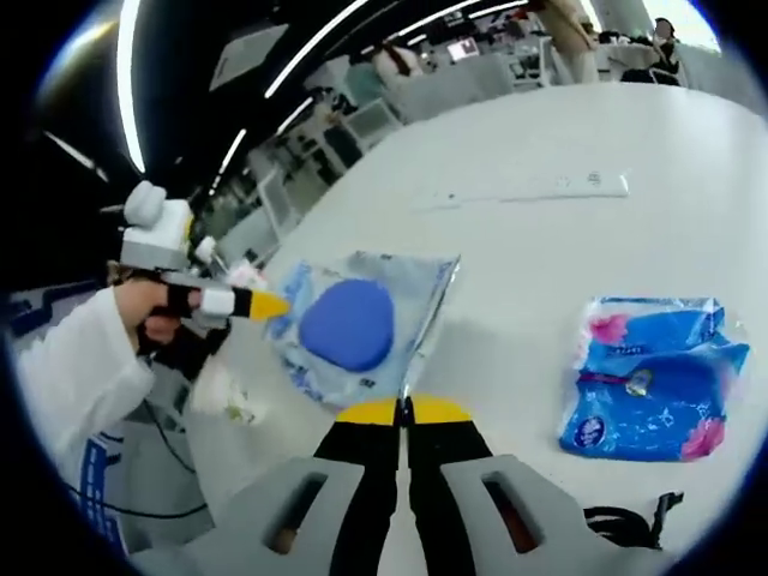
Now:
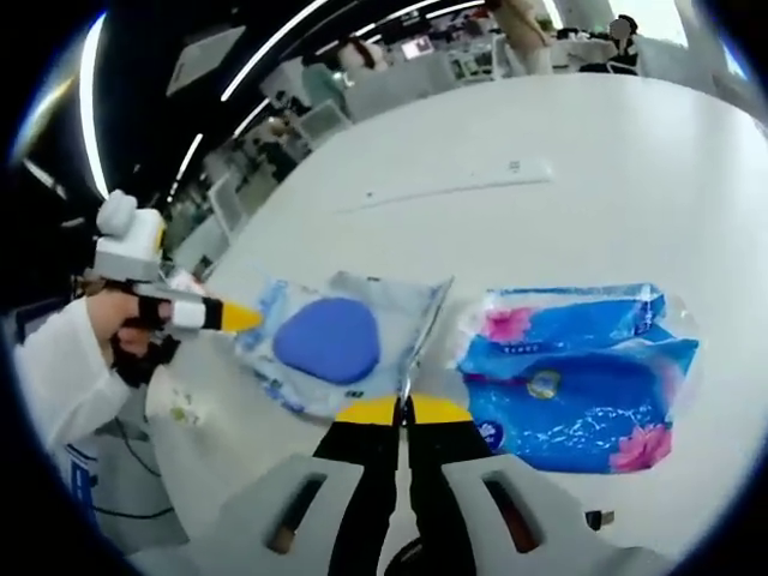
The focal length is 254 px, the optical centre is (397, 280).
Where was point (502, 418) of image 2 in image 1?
[604, 413]
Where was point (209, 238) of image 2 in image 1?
[255, 232]
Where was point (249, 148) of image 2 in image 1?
[293, 145]
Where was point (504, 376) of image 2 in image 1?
[619, 374]
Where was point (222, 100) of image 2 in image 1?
[266, 96]
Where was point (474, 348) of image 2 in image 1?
[593, 350]
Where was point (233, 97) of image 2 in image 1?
[277, 94]
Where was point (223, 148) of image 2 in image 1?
[267, 144]
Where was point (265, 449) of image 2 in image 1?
hidden
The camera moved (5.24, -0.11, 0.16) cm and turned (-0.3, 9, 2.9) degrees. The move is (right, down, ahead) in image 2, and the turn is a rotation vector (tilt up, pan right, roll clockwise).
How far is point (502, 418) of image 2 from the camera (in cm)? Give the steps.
Same point in image 1: (604, 413)
Lens distortion: too large to triangulate
Estimated depth ≈ 10.8 cm
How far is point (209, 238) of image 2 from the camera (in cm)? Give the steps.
Same point in image 1: (255, 232)
Lens distortion: too large to triangulate
Estimated depth ≈ 168.6 cm
